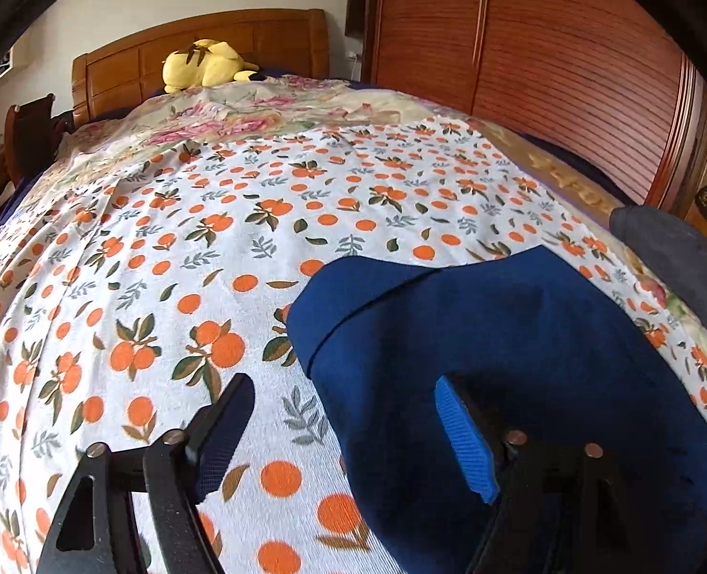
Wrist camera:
Q: From the camera's point of view, is the pink-flowered cream quilt located at (236, 117) or the spot at (362, 174) farther away?
A: The pink-flowered cream quilt located at (236, 117) is the farther one.
Q: How much distance separates the camera from the white cotton bedspread located at (160, 279)?
A: Its depth is about 213 millimeters.
Q: Please estimate how far the pink-flowered cream quilt located at (236, 117) lies from the white cotton bedspread located at (160, 279).
A: About 656 millimeters.
